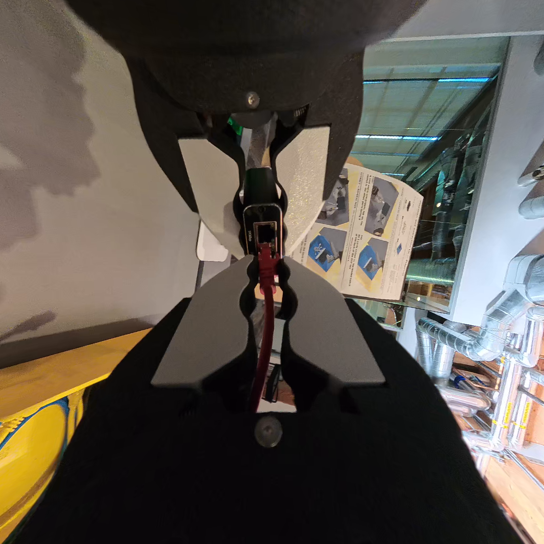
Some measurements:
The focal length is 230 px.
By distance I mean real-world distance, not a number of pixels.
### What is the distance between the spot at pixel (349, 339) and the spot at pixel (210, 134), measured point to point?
107 millimeters

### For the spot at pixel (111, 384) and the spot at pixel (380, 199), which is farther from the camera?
The spot at pixel (380, 199)

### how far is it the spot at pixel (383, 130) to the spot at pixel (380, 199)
5488 millimeters

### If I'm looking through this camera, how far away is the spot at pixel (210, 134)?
106 millimeters

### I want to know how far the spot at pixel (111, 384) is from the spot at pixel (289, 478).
53 millimeters

